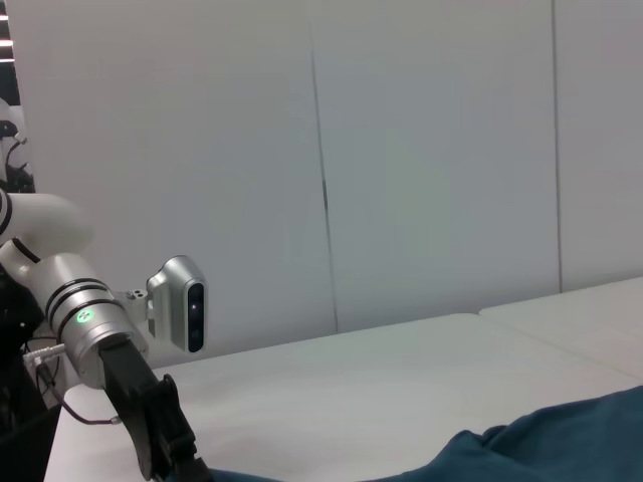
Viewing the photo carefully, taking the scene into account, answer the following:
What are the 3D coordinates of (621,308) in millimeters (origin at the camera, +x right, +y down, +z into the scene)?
(425, 94, 891)

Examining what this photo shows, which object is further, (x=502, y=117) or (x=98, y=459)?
(x=502, y=117)

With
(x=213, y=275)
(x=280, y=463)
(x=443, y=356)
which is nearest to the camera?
(x=280, y=463)

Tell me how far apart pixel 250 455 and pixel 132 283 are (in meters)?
0.390

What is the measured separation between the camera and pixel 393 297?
970 mm

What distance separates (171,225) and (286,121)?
223 mm

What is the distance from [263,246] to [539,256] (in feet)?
1.502

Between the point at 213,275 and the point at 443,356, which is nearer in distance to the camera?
the point at 443,356

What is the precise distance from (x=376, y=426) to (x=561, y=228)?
0.580 m

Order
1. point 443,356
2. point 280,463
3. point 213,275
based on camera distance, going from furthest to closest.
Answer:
point 213,275, point 443,356, point 280,463

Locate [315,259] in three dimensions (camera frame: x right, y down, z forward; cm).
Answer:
(-1.8, 2.4, 92.8)

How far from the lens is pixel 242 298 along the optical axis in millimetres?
906

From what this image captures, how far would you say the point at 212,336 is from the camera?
35.40 inches

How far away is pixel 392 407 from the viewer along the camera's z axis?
2.056 ft

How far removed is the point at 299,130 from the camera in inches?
35.07

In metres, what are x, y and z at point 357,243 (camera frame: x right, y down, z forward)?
(0.046, -0.001, 0.942)

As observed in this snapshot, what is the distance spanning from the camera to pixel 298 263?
3.026 feet

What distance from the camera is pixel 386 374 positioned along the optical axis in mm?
719

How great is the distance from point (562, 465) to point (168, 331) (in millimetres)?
345

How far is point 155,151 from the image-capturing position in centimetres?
83.9

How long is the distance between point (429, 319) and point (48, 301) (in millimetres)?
574

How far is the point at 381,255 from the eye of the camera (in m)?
0.954

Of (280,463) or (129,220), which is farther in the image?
(129,220)
